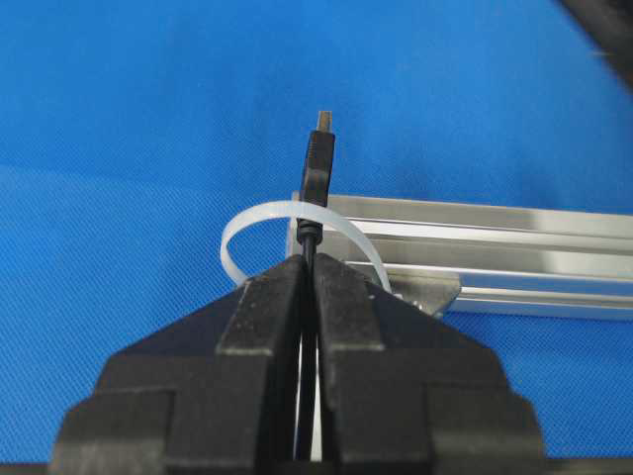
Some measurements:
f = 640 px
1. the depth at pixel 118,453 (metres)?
0.073 metres
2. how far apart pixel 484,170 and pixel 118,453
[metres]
0.236 metres
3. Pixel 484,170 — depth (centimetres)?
28.1 centimetres
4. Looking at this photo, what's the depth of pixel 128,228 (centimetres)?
24.3 centimetres
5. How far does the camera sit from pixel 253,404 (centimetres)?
8.0 centimetres
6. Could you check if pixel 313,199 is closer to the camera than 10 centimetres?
No
